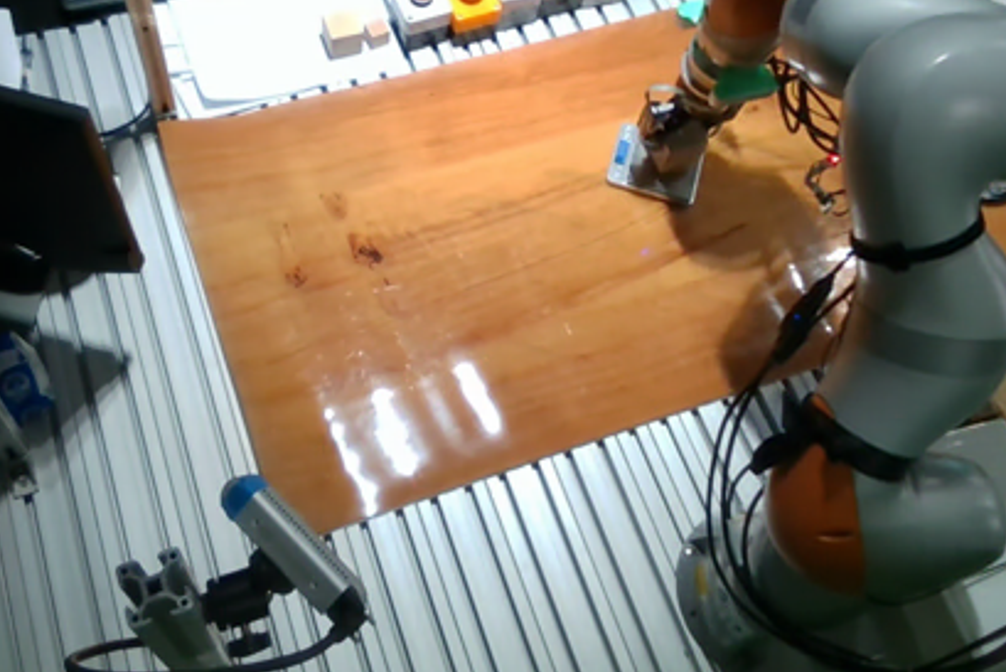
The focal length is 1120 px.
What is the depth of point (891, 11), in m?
0.974
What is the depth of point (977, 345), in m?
0.898
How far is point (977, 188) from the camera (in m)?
0.861
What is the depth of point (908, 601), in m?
0.976
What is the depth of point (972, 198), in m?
0.863
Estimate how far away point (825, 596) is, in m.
0.989
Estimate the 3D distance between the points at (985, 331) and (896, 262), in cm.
8.9
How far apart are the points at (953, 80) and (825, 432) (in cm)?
31.7
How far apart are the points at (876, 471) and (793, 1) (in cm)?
44.2
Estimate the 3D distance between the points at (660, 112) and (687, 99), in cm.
3.9
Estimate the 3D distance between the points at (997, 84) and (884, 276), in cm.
17.6
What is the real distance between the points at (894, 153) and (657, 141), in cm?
69.4
